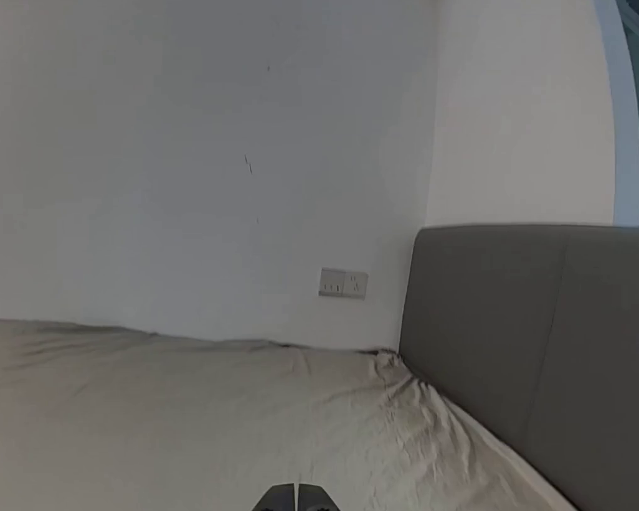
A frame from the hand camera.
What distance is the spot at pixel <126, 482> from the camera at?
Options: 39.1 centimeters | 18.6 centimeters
39.1 centimeters
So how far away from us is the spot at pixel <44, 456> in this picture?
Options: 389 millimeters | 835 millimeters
389 millimeters
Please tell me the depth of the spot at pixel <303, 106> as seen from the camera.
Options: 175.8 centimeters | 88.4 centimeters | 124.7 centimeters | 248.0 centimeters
124.7 centimeters
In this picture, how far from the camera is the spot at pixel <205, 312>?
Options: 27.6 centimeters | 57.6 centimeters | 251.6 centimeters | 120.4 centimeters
120.4 centimeters
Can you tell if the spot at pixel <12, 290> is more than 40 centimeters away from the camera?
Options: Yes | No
Yes
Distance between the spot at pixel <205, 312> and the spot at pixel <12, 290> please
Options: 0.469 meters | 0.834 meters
0.834 meters
